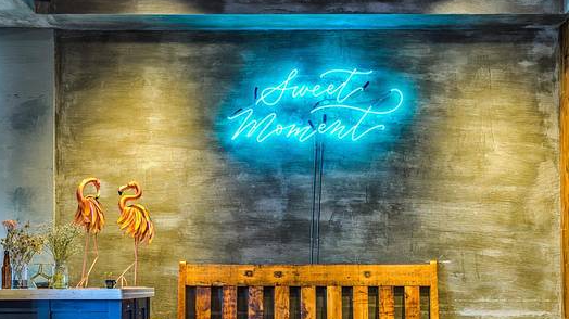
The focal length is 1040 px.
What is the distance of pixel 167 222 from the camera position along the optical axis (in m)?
8.22

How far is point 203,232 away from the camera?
27.0ft

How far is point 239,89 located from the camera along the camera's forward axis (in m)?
8.28

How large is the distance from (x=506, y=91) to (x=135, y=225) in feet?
10.6

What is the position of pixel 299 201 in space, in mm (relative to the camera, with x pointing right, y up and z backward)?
(116, -330, -8215)

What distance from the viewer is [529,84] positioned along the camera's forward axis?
8238 mm

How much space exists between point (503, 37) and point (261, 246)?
8.37 ft

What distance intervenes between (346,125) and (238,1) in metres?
1.31

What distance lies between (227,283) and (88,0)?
2393 mm

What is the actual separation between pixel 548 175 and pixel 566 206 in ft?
1.08

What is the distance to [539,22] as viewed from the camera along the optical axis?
8.02 metres

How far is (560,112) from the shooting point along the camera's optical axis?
8.14 m

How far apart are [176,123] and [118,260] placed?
3.85 ft

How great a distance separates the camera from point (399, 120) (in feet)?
27.0

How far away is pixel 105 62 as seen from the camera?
833 centimetres

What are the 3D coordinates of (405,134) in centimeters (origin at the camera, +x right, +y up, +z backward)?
(96, 20, -822)

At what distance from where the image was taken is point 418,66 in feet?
27.1

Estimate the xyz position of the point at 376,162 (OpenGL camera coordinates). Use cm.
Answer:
(72, -2, -821)
